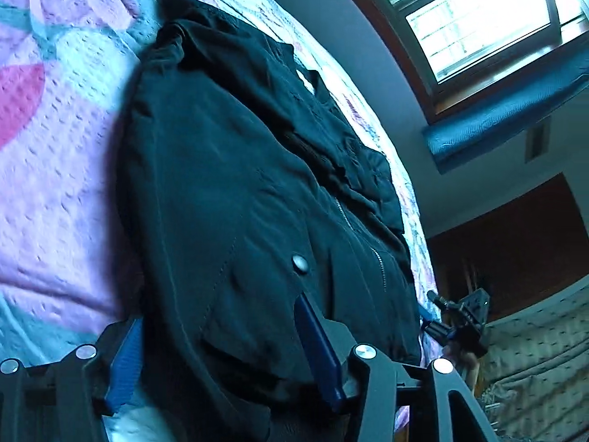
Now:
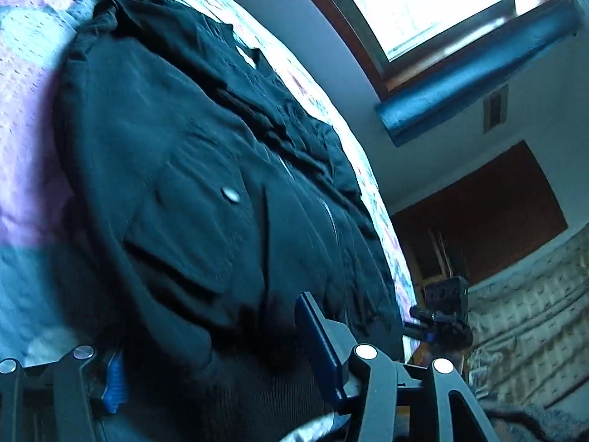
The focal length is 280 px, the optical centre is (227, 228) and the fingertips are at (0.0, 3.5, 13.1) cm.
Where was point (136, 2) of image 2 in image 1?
[203, 30]
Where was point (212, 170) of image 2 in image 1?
[283, 235]
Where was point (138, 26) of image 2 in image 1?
[206, 58]
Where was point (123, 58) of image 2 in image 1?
[192, 100]
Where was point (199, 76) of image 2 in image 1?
[268, 116]
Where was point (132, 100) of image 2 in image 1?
[204, 154]
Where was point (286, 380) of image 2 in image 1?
[326, 431]
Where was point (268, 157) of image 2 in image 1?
[329, 205]
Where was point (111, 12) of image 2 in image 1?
[178, 43]
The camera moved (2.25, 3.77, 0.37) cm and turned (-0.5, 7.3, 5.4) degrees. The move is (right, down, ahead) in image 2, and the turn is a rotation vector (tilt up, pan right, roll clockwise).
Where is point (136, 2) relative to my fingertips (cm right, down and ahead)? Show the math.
Match in image 1: (203, 30)
Lens distortion: too large to triangulate
Depth by eye: about 17.8 cm
Right of the camera: about -8.1 cm
Down from the camera: about -19.9 cm
Offset = (right, down, depth) - fingertips = (-8.1, -19.9, 17.8) - (0.0, 3.5, 13.1) = (-8.1, -23.4, 4.7) cm
If I closed now, would that point be between the fingertips? no
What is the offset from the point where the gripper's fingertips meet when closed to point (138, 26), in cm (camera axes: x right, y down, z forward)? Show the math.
Match in image 1: (206, 58)
Lens distortion: too large to triangulate
Depth by eye: about 18.1 cm
Right of the camera: about -7.5 cm
Down from the camera: about -16.9 cm
Offset = (right, down, depth) - fingertips = (-7.5, -16.9, 18.1) - (0.0, 3.5, 13.1) = (-7.5, -20.4, 5.0) cm
If I closed now, would that point be between the fingertips? no
